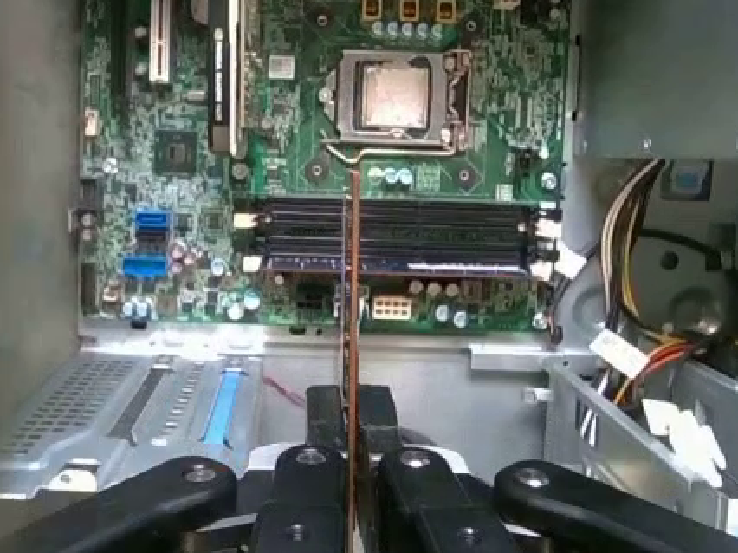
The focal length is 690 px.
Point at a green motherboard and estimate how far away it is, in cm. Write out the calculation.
Pixel: (404, 4)
Edge pixels: (83, 79), (564, 97)
Size in pixels = √((564 − 83)² + (97 − 79)²) = 481 px
Actual size ≈ 24.5 cm
Distance from the camera = focal length × actual size ÷ size in pixels = 690 × 24.5 ÷ 481 = 35.1 cm
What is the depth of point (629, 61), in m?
0.30
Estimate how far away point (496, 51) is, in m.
0.35
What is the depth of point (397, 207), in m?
0.35
